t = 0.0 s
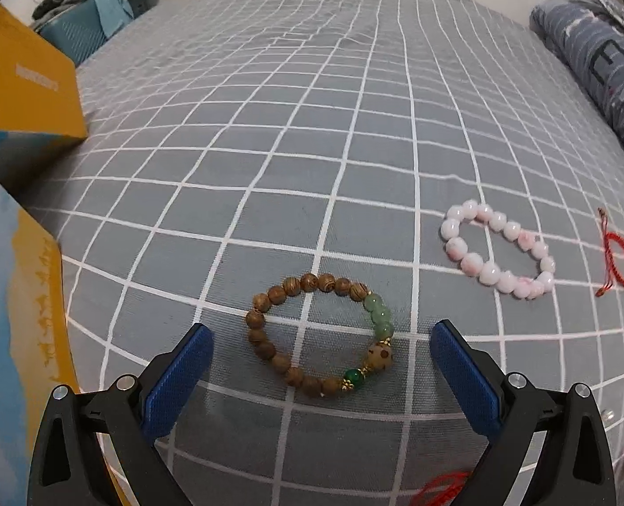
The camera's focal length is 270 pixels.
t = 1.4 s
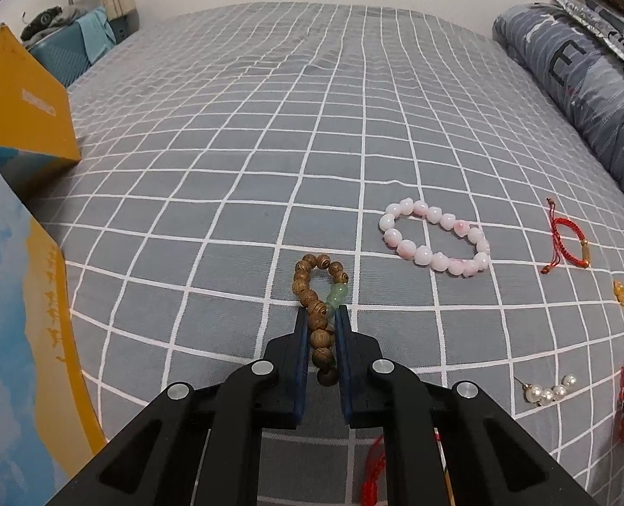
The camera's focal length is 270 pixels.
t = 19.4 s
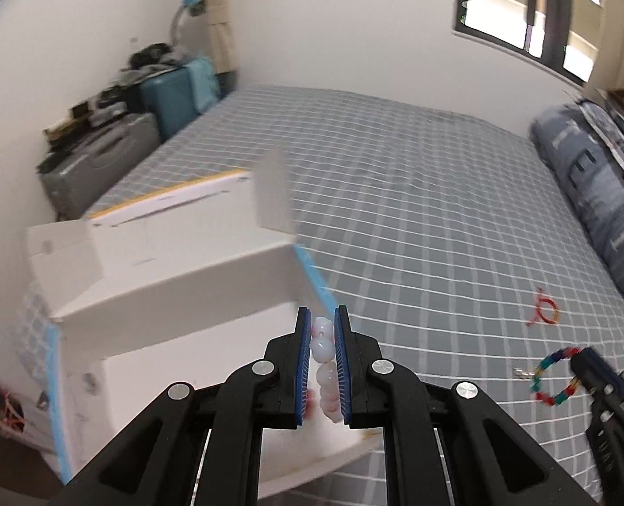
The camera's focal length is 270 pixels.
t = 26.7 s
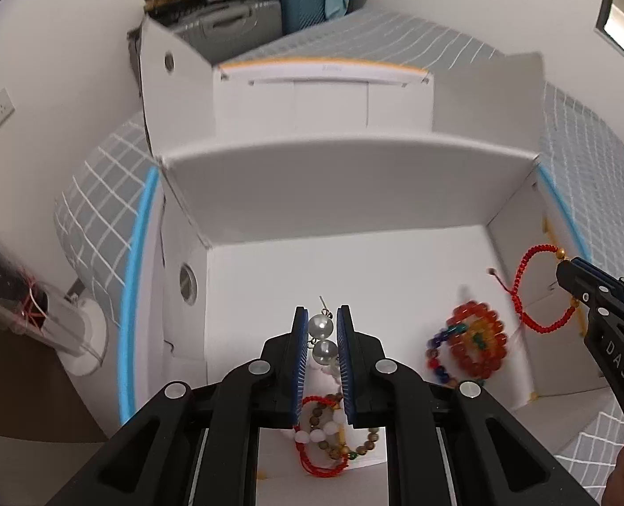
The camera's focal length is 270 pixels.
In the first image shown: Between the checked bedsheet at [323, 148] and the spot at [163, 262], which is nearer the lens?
The spot at [163, 262].
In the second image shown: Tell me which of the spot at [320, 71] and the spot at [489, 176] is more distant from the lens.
The spot at [320, 71].
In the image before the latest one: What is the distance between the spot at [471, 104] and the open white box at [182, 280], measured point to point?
About 124.1 centimetres.
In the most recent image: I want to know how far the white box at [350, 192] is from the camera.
About 21.9 centimetres.
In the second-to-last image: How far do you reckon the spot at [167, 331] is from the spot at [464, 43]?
About 131.9 centimetres.
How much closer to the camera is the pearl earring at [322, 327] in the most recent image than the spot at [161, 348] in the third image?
21.2 centimetres.
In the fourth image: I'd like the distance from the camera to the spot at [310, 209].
About 23.2 centimetres.
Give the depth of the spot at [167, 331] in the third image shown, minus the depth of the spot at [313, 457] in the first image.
23.6 centimetres.
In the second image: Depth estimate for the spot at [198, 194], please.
About 20.1 centimetres.
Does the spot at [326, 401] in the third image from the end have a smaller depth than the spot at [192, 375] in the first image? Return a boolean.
False
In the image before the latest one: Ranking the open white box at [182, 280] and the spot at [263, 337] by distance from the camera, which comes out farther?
The spot at [263, 337].
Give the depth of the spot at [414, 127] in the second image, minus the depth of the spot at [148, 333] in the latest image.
15.1 centimetres.
